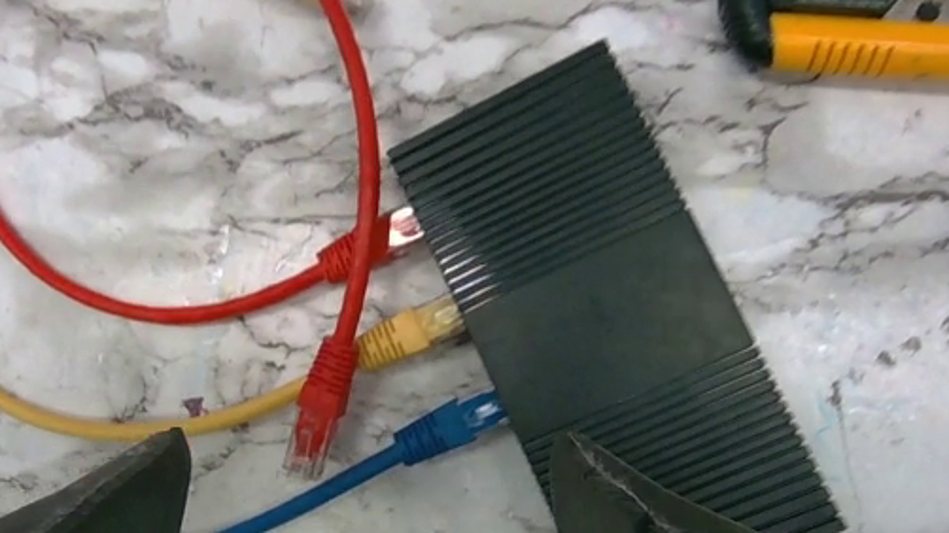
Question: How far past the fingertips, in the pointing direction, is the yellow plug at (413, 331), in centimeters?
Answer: about 6.2 centimetres

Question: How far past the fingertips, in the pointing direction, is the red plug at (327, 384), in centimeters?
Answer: about 5.1 centimetres

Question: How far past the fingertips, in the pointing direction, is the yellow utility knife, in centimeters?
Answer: about 11.2 centimetres

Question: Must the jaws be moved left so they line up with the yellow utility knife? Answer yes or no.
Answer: no

